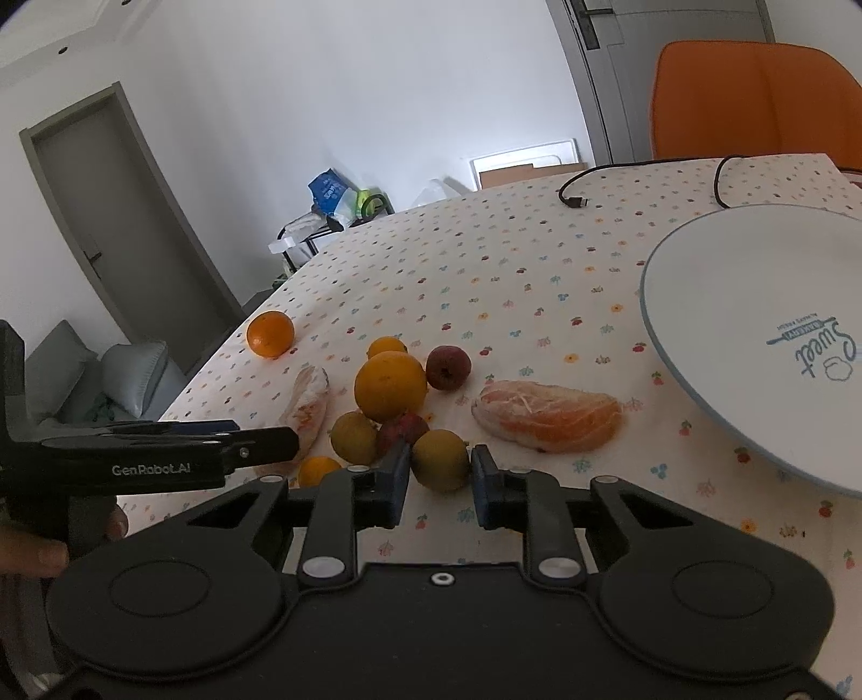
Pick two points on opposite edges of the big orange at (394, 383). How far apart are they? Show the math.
Real span ≈ 3.9 cm
Edges: (354, 395), (425, 374)
Span in pixels = sqrt((425 - 354)^2 + (395 - 374)^2) = 74 px
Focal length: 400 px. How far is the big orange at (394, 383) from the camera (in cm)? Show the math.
Depth = focal length * real span / span in pixels = 400 * 3.9 / 74 = 21.1 cm
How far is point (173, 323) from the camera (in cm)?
218.7
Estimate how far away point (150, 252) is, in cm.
200.5
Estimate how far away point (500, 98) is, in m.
1.373
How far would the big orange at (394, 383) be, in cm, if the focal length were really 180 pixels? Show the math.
Depth = focal length * real span / span in pixels = 180 * 3.9 / 74 = 9.5 cm
